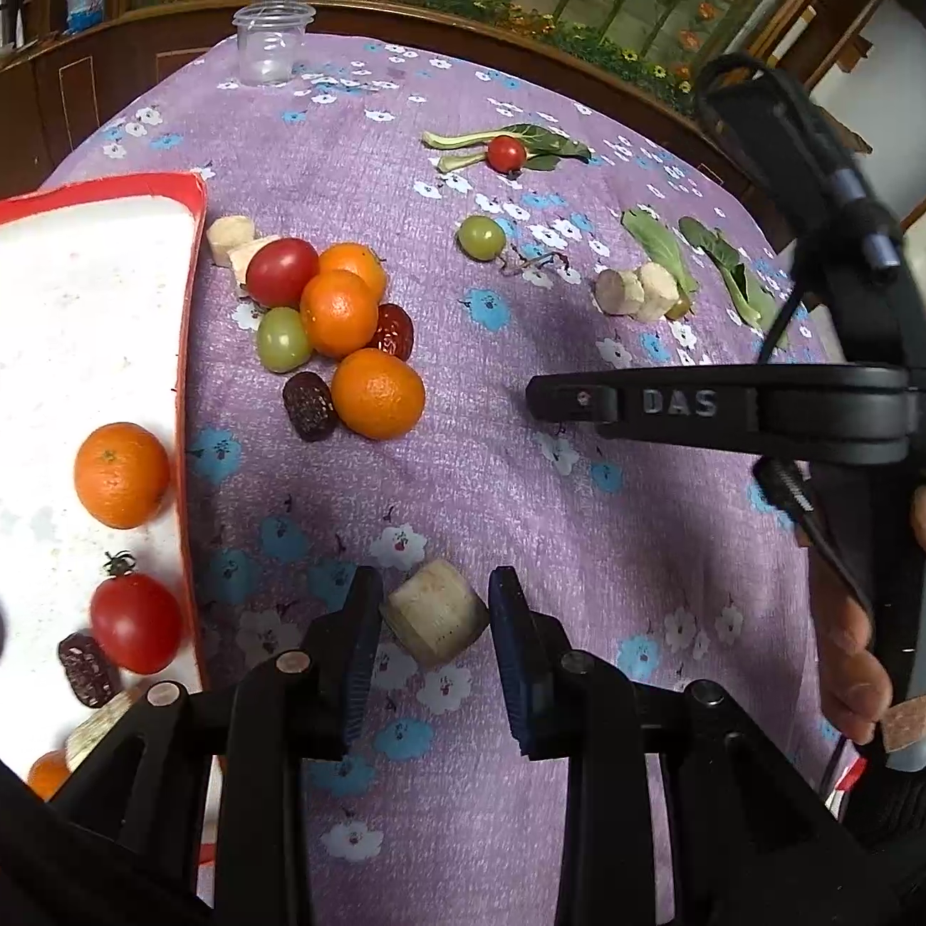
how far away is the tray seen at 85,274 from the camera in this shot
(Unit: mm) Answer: 154 millimeters.
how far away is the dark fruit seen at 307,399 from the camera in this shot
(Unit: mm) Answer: 161 millimeters.
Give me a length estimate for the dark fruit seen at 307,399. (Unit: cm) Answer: 2.8 centimeters.
